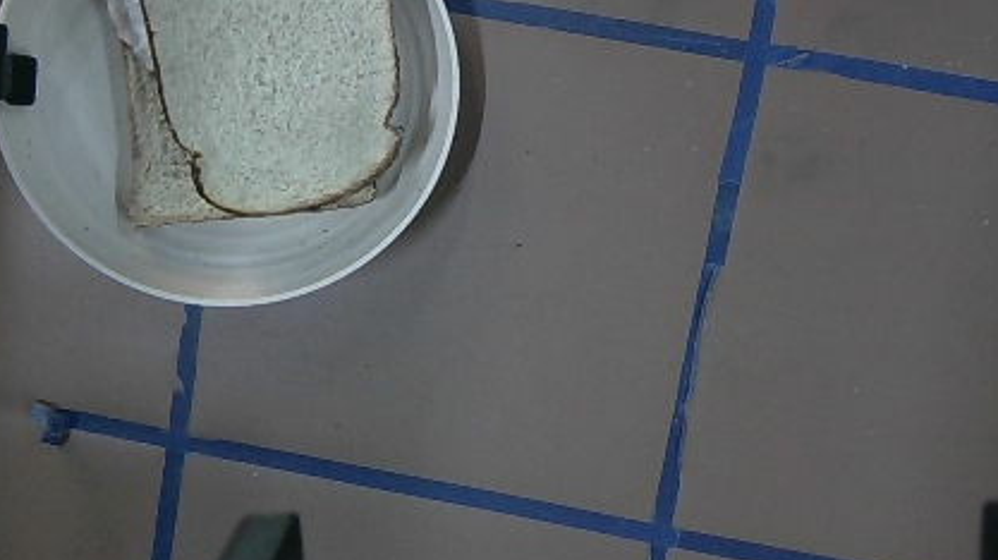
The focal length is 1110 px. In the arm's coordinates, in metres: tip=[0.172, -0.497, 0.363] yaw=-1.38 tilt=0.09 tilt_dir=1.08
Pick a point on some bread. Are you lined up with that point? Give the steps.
Bread: at (264, 89)
Where the gripper would land: (637, 210)
Offset right in the picture ≈ -0.163 m
Offset up in the picture ≈ 0.062 m
Picture right, in the arm's axes = (cos(yaw), sin(yaw)) = (cos(-1.38), sin(-1.38)) = (0.190, -0.982)
Picture up, in the arm's axes = (-sin(yaw), cos(yaw)) = (0.982, 0.190)
Move = offset right * picture right + offset up * picture up = -0.163 * (0.190, -0.982) + 0.062 * (0.982, 0.190) = (0.030, 0.172) m
New position = tip + move = (0.172, -0.497) + (0.030, 0.172) = (0.202, -0.325) m
Distance to move = sqrt(0.030^2 + 0.172^2) = 0.175 m
Lined up (within 0.02 m)? 0.175 >= 0.02, so no
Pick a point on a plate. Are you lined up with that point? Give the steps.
Plate: at (65, 142)
Where the gripper would land: (637, 210)
Offset right in the picture ≈ -0.267 m
Offset up in the picture ≈ 0.039 m
Picture right, in the arm's axes = (cos(yaw), sin(yaw)) = (cos(-1.38), sin(-1.38)) = (0.190, -0.982)
Picture up, in the arm's axes = (-sin(yaw), cos(yaw)) = (0.982, 0.190)
Move = offset right * picture right + offset up * picture up = -0.267 * (0.190, -0.982) + 0.039 * (0.982, 0.190) = (-0.012, 0.270) m
New position = tip + move = (0.172, -0.497) + (-0.012, 0.270) = (0.160, -0.227) m
Distance to move = sqrt((-0.012)^2 + 0.270^2) = 0.270 m
Lined up (within 0.02 m)? 0.270 >= 0.02, so no
